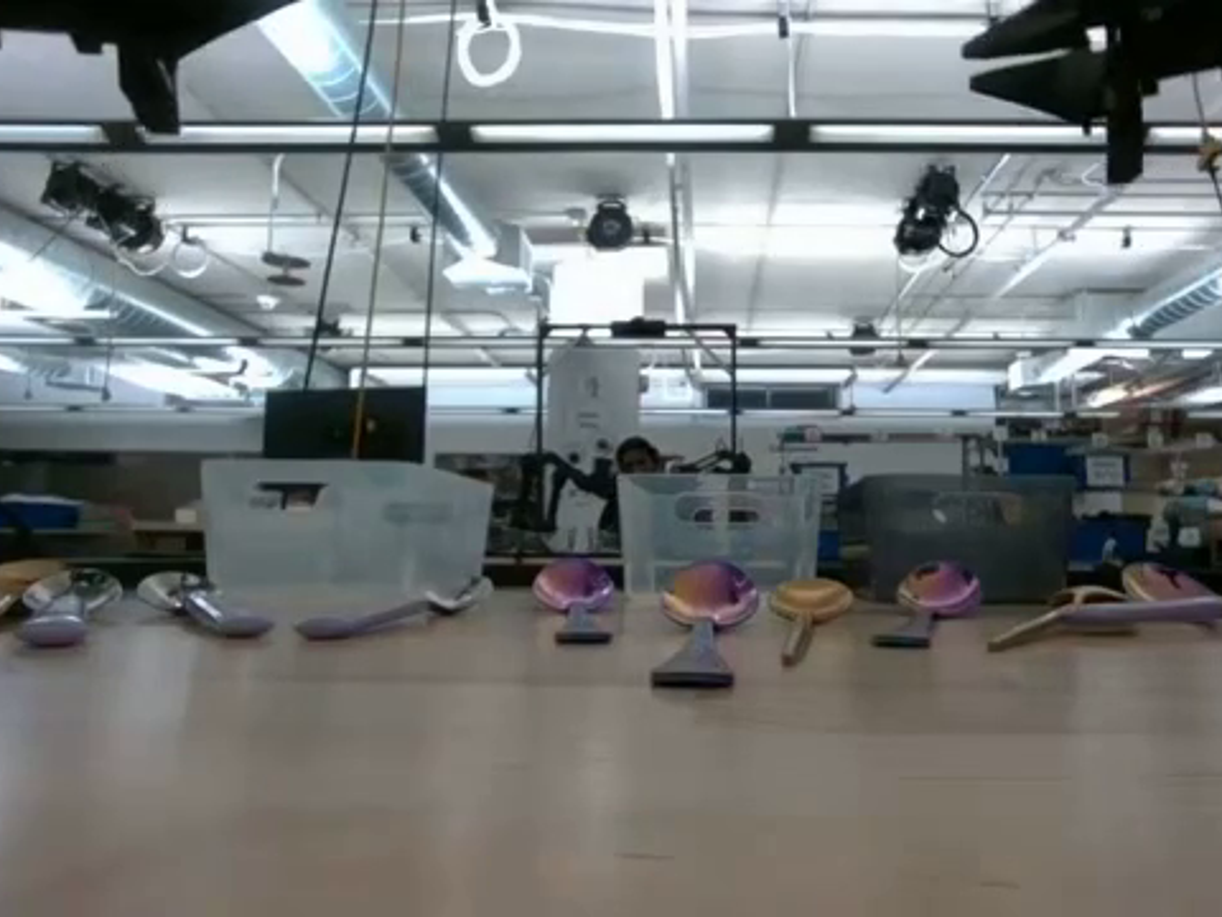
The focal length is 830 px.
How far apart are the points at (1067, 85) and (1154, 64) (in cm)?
4.9
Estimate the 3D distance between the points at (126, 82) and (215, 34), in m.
0.064
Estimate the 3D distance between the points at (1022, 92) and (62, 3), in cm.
51.0
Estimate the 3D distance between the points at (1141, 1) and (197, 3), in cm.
48.9
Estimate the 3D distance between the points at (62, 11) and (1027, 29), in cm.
49.6
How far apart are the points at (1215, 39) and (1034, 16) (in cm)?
9.4
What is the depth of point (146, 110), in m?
0.463
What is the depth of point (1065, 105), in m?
0.496
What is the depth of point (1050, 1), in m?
0.476
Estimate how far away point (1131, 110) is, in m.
0.512
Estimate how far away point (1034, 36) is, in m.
0.468
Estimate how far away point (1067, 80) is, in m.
0.500
